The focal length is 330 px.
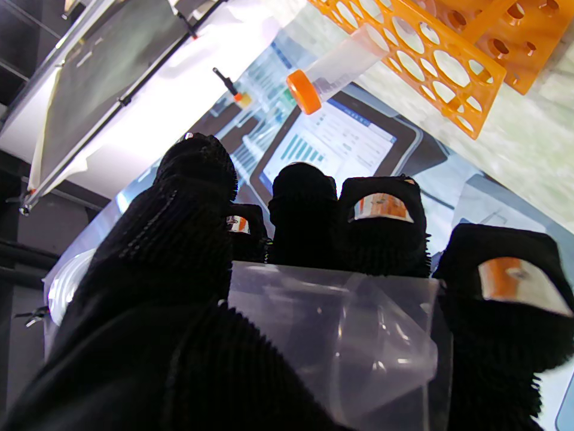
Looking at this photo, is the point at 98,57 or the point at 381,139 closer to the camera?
the point at 381,139

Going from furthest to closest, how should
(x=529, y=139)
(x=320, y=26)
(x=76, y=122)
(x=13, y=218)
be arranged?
(x=13, y=218) > (x=76, y=122) > (x=320, y=26) > (x=529, y=139)

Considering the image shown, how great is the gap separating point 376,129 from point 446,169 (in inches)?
7.88

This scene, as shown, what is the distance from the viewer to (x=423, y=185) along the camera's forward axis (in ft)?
2.135

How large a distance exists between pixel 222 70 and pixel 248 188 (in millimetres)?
507

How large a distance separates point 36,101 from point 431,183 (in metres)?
3.839

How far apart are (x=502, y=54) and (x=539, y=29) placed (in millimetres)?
44

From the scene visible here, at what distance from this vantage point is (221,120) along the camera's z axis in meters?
1.073

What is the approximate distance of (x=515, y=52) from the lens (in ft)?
0.678

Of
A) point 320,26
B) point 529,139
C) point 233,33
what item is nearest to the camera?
point 529,139

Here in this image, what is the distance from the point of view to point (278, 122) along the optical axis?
958 millimetres

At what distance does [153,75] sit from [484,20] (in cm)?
139.6

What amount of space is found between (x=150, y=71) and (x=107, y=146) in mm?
401

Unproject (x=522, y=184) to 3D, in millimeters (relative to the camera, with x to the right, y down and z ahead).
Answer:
(287, -38, 384)

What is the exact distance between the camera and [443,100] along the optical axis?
0.240 meters

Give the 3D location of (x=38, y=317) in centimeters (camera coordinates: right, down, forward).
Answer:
(-90.7, 37.3, 122.4)

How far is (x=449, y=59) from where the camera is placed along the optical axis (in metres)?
0.200

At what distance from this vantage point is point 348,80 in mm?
255

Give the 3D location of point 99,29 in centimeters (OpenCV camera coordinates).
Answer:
(-131.4, -130.7, 232.4)

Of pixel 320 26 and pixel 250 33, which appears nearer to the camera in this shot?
pixel 320 26

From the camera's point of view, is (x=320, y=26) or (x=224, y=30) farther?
(x=224, y=30)

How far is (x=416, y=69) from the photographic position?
23.9 cm

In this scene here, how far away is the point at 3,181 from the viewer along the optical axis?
3.554 metres
